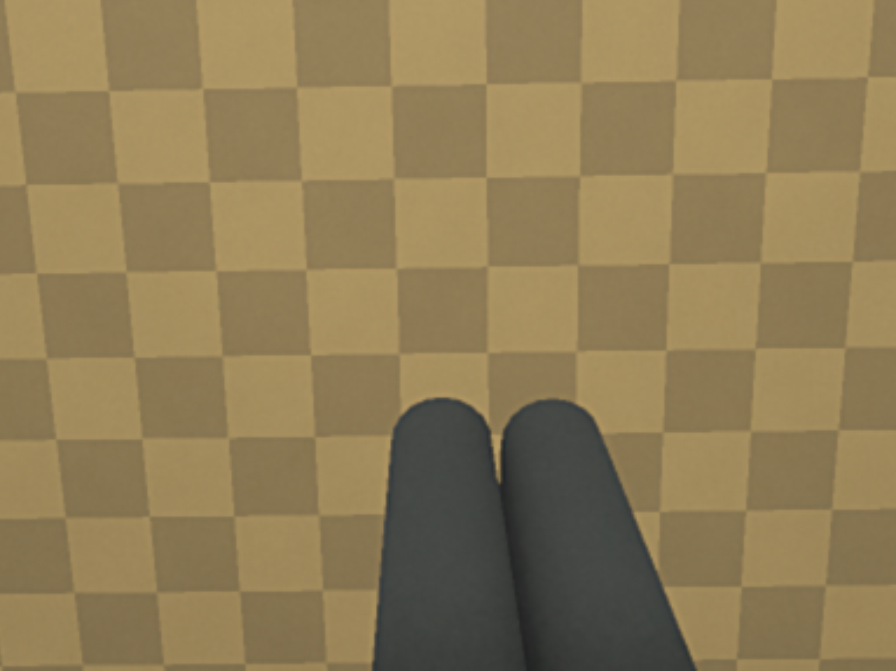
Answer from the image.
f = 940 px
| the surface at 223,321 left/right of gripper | left |
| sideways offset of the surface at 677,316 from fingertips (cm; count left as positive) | -8.2 |
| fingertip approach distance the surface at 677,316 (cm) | 20.9 |
